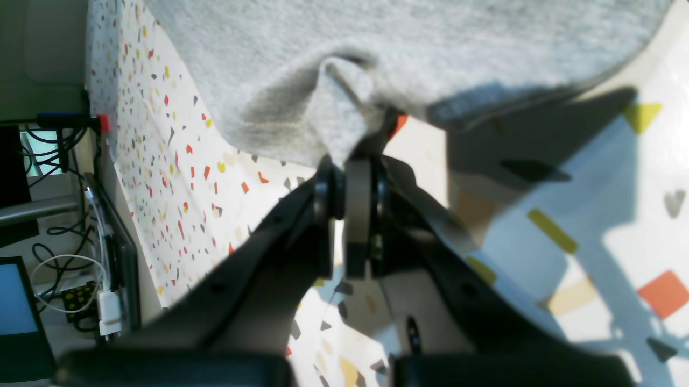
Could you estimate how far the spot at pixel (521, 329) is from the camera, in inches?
2.2
